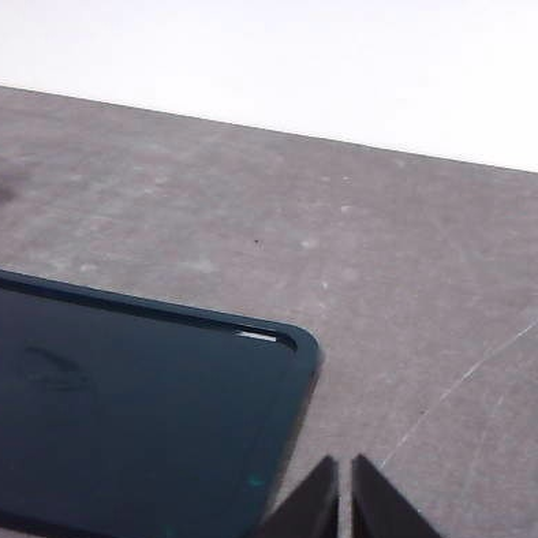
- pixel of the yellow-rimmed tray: no yellow-rimmed tray visible
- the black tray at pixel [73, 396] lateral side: left
